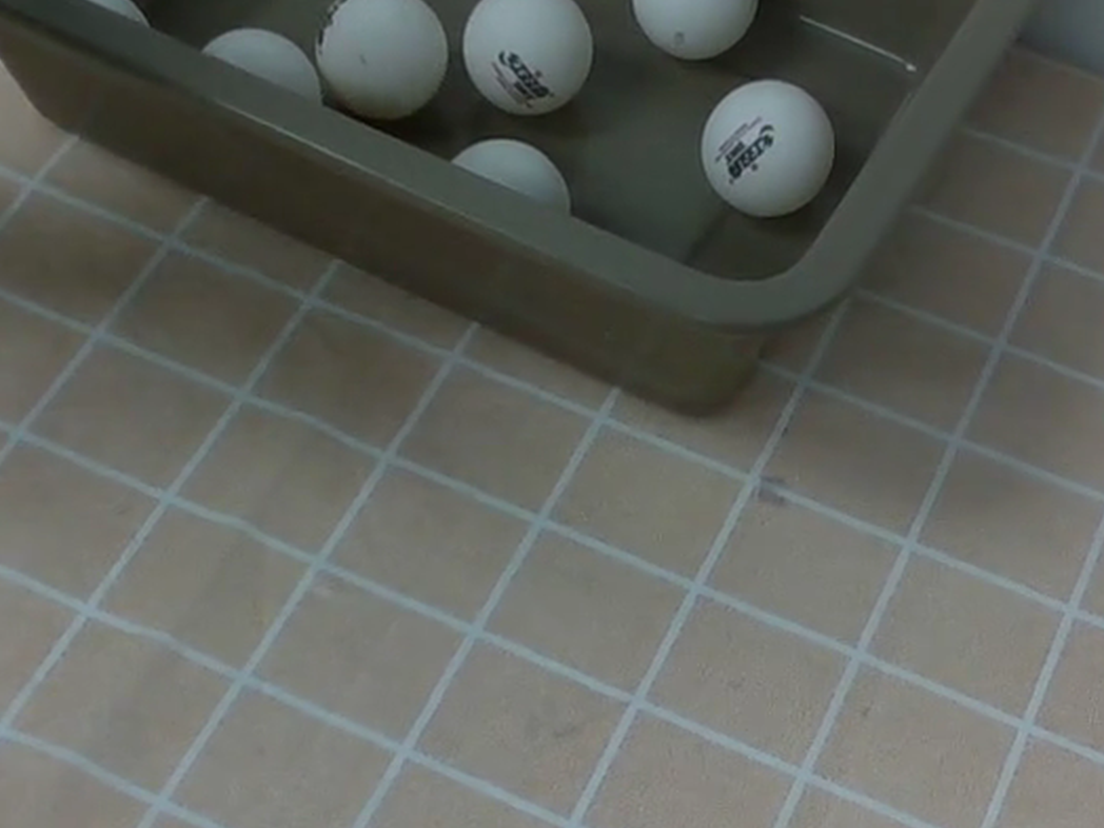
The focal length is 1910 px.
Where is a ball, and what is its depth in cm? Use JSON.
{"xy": [772, 125], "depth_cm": 56.1}
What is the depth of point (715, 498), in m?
0.54
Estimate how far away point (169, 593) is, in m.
0.51
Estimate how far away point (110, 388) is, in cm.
54.6
